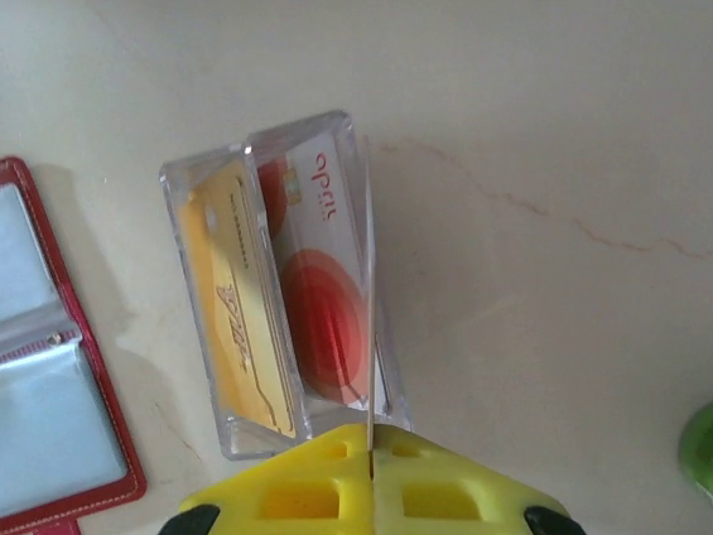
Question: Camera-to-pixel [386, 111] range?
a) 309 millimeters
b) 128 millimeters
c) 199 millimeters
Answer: c

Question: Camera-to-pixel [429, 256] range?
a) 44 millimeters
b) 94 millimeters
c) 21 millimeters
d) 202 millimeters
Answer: d

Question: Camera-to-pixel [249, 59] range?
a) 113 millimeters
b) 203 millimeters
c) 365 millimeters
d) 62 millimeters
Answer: b

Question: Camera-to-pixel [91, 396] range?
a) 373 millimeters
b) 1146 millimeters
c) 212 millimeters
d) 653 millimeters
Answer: c

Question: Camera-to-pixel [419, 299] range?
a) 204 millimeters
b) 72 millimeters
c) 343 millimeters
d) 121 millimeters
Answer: a

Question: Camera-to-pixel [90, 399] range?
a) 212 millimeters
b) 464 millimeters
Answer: a

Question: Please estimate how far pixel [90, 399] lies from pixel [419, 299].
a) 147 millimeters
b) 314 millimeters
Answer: a

